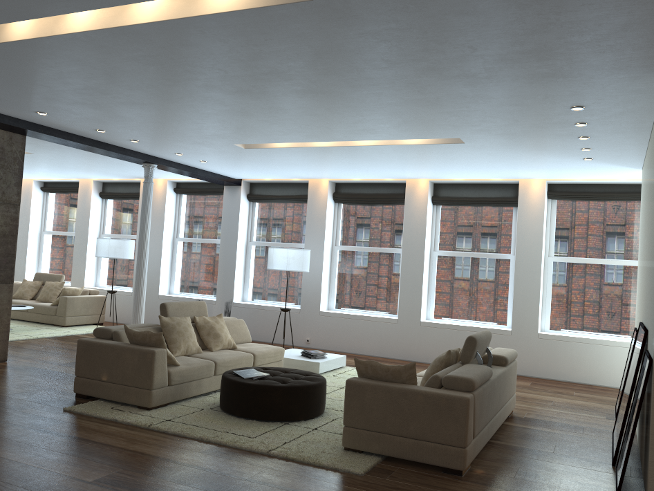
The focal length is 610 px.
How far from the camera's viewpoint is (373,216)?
10.9m

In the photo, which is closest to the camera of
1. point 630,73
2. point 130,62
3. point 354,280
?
point 630,73

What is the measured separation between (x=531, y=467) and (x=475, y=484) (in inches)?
28.5

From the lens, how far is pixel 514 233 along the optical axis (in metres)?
9.86

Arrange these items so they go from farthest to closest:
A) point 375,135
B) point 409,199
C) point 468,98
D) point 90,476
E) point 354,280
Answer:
point 354,280 > point 409,199 > point 375,135 > point 468,98 > point 90,476

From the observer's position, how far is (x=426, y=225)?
10.1m

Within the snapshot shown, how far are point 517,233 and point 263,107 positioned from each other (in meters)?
5.12

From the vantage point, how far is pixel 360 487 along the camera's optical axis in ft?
13.7

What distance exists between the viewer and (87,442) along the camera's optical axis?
4.77 meters

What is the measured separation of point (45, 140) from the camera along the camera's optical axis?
8148 millimetres

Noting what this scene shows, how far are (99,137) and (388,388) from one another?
5.57 metres

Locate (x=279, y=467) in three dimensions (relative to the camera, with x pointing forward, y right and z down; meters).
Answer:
(4.48, -0.34, 1.62)

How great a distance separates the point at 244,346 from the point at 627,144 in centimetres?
508

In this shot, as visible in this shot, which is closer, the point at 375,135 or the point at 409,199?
the point at 375,135

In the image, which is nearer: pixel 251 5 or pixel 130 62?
pixel 251 5

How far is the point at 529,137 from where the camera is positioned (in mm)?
6522

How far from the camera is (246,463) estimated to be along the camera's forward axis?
4.52 m

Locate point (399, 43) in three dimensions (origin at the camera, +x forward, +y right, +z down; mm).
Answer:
(4073, 486, -1343)

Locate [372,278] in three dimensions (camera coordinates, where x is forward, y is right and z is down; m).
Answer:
(10.83, 0.80, 0.58)

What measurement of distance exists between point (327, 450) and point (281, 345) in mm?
6198

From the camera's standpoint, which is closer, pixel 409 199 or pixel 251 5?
pixel 251 5

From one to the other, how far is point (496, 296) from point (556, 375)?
1519 millimetres

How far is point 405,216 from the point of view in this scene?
10.3m
